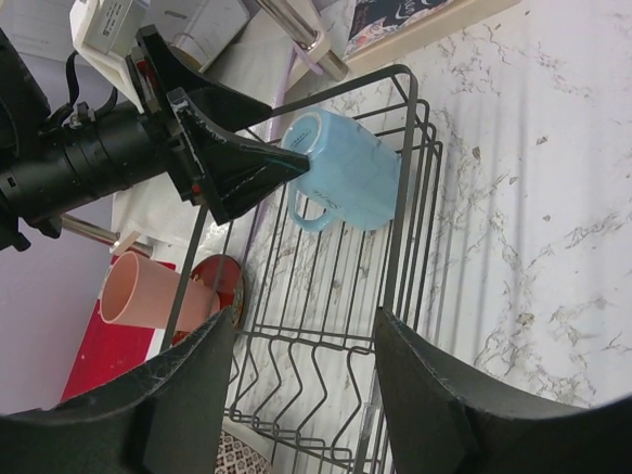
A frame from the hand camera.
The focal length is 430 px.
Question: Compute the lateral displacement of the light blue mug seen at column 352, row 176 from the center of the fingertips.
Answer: Best guess: 3.9cm right.

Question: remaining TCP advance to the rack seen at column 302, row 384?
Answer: Close to 10.8cm.

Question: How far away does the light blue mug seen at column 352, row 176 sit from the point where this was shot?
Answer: The depth is 35.1cm.

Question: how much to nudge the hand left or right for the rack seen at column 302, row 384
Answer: That's 0.4cm left.

